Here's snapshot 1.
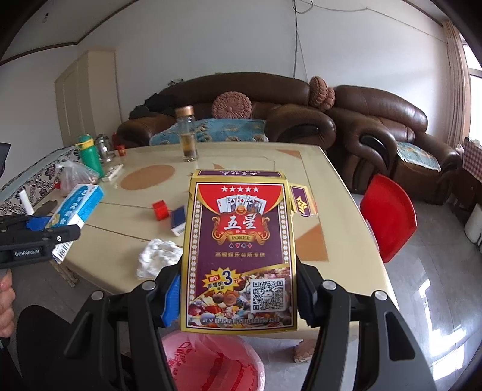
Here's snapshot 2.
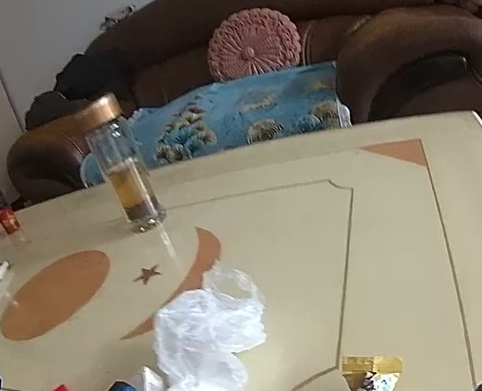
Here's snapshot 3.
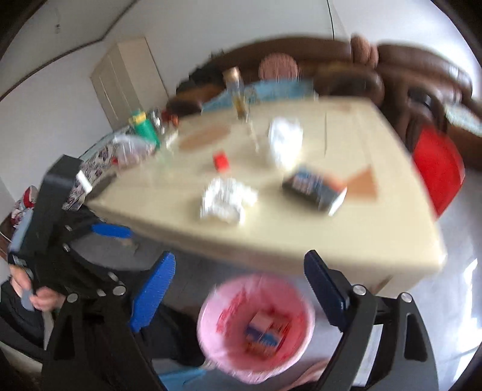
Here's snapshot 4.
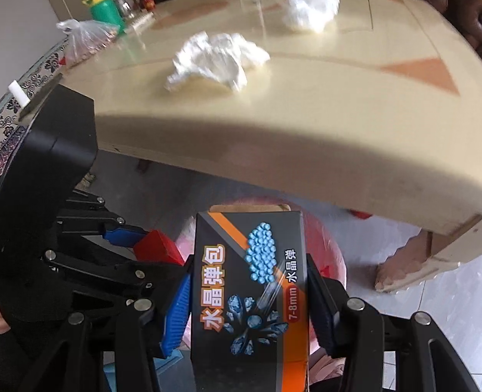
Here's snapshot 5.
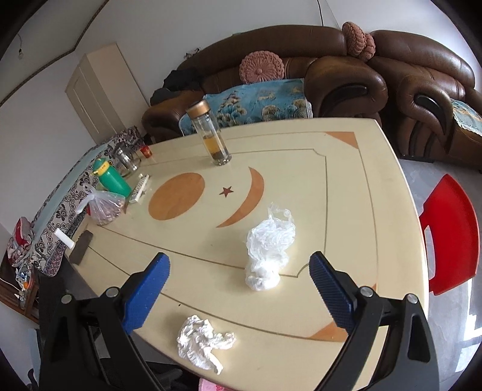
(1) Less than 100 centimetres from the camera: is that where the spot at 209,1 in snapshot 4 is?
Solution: Yes
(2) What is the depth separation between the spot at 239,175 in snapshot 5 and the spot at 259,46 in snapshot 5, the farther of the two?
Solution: 60.2 centimetres
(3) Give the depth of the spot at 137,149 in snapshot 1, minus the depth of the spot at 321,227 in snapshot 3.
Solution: 68.2 centimetres
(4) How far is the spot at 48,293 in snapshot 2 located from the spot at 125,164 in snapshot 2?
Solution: 22.0 centimetres
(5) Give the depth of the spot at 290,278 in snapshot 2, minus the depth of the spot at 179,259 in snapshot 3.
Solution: -46.7 centimetres
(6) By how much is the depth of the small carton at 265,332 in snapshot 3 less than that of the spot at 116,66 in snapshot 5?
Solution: 116.1 centimetres
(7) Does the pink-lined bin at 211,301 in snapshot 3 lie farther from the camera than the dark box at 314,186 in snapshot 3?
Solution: Yes
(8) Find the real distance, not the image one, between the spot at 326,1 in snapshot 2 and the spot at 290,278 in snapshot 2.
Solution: 141.9 centimetres
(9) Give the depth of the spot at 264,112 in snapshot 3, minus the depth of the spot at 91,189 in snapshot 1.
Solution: 51.7 centimetres
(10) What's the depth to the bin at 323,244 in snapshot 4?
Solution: 31.1 centimetres
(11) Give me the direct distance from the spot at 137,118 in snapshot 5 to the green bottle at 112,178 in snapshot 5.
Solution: 221.0 centimetres
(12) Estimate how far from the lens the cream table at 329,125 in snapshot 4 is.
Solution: 15.7 centimetres
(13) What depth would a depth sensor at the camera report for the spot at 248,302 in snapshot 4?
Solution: 9.1 centimetres
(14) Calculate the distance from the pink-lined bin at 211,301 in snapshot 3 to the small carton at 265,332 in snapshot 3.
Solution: 22.3 centimetres
